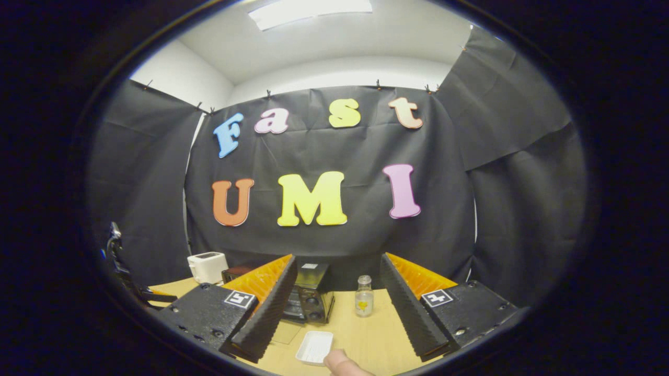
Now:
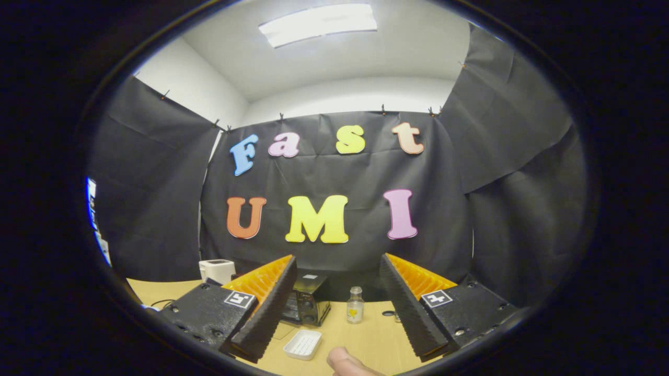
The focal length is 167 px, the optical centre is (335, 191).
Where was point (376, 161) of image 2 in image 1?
[373, 135]
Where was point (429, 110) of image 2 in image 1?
[426, 88]
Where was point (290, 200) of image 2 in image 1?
[281, 180]
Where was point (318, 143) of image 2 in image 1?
[308, 117]
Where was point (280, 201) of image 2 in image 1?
[270, 182]
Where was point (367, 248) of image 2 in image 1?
[368, 229]
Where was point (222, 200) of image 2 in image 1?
[207, 186]
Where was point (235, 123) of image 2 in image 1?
[219, 105]
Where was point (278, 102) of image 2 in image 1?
[265, 81]
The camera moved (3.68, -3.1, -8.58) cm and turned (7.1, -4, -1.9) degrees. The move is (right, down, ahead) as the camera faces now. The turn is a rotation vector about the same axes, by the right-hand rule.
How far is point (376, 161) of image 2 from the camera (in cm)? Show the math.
Match in image 1: (373, 135)
Lens distortion: too large to triangulate
Depth ≈ 97.3 cm
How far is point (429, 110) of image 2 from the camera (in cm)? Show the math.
Match in image 1: (426, 88)
Lens distortion: too large to triangulate
Depth ≈ 105.8 cm
